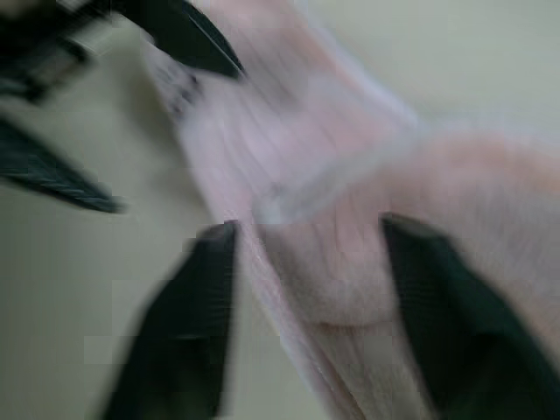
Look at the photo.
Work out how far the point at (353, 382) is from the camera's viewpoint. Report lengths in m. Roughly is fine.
Somewhere near 0.09m.
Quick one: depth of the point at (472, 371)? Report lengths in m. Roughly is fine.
Roughly 0.06m from the viewpoint.
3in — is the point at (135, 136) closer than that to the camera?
no
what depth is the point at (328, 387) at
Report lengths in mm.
It's 93mm away.
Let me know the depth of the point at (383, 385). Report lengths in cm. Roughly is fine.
The point at (383, 385) sits about 9cm away.
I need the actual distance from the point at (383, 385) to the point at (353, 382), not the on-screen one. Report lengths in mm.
Just about 8mm.
